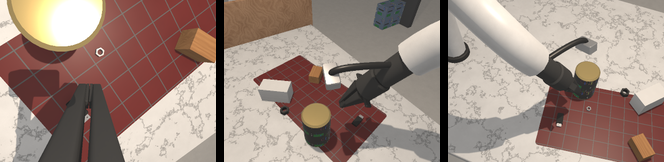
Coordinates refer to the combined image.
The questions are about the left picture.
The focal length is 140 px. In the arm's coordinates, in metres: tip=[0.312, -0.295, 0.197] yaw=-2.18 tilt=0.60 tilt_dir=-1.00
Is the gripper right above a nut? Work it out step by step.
Nut: pixel (102, 51)
Going straight down, the gripper lands at: (77, 71)
Offset right in the image ≈ 0.039 m
Offset up in the image ≈ 0.031 m
Image right, in the arm's axes = (cos(yaw), sin(yaw)) = (cos(-2.18), sin(-2.18)) = (-0.572, -0.820)
Image up, in the arm's axes = (-sin(yaw), cos(yaw)) = (0.820, -0.572)
Move = offset right × image right + offset up × image up = 0.039 × (-0.572, -0.820) + 0.031 × (0.820, -0.572) = (0.003, -0.050) m
New position = tip + move = (0.312, -0.295) + (0.003, -0.050) = (0.315, -0.345) m
Distance to move = √(0.003² + (-0.050)²) = 0.050 m
Lined up (within 0.02 m)? 0.050 ≥ 0.02, so no
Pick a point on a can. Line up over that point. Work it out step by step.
Can: pixel (56, 2)
Going straight down, the gripper lands at: (77, 71)
Offset right in the image ≈ -0.028 m
Offset up in the image ≈ 0.068 m
Image right, in the arm's axes = (cos(yaw), sin(yaw)) = (cos(-2.18), sin(-2.18)) = (-0.572, -0.820)
Image up, in the arm's axes = (-sin(yaw), cos(yaw)) = (0.820, -0.572)
Move = offset right × image right + offset up × image up = -0.028 × (-0.572, -0.820) + 0.068 × (0.820, -0.572) = (0.072, -0.016) m
New position = tip + move = (0.312, -0.295) + (0.072, -0.016) = (0.384, -0.311) m
Distance to move = √(0.072² + (-0.016)²) = 0.074 m
Lined up before moving (within 0.02 m)? 0.074 ≥ 0.02, so no
